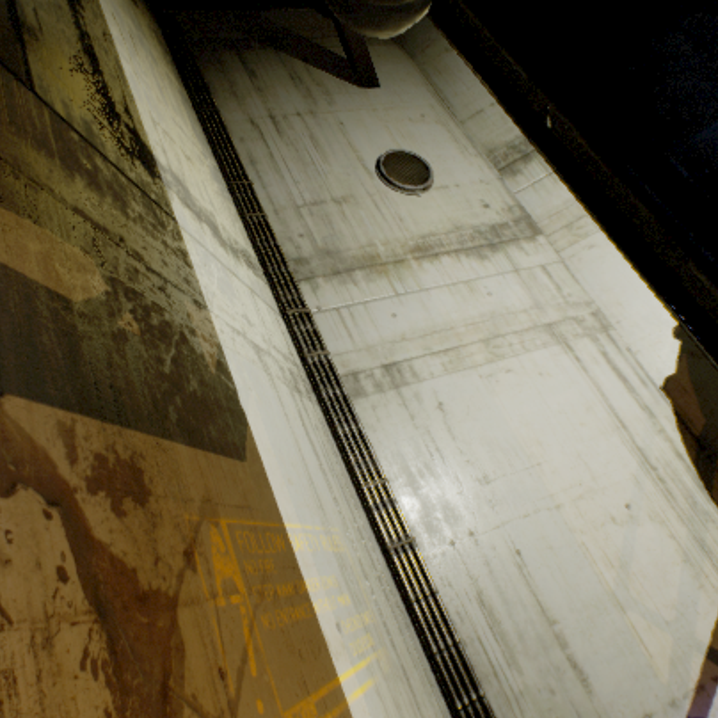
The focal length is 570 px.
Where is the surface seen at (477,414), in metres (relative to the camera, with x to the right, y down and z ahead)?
(1.21, 0.57, 6.24)

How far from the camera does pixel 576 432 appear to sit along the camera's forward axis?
21.3 ft

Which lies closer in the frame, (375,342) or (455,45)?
(455,45)

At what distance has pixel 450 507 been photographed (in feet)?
18.4

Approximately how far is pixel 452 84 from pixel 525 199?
248 cm

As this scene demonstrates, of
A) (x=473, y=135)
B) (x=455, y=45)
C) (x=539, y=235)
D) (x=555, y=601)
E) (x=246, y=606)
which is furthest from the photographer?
(x=473, y=135)

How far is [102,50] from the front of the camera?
454cm

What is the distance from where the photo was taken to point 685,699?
5383 millimetres

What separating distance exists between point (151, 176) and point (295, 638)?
332 centimetres

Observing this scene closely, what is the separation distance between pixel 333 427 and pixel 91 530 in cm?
388

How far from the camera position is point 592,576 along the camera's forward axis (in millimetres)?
5699

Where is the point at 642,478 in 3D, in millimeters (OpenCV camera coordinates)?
(2898, 1224, 6445)

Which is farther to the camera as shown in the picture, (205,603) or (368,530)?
(368,530)

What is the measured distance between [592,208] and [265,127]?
630cm

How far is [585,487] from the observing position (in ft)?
20.3

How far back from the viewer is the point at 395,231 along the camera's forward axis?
7.31m

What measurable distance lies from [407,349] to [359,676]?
3679 millimetres

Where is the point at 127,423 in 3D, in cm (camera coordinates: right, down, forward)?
(-94, 26, 222)

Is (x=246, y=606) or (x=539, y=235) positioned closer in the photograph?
(x=246, y=606)

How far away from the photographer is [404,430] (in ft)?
19.3

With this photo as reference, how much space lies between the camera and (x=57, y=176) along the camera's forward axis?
2651 millimetres

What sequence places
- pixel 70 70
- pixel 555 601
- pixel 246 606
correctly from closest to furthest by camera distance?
1. pixel 246 606
2. pixel 70 70
3. pixel 555 601

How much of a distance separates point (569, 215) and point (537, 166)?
93 cm
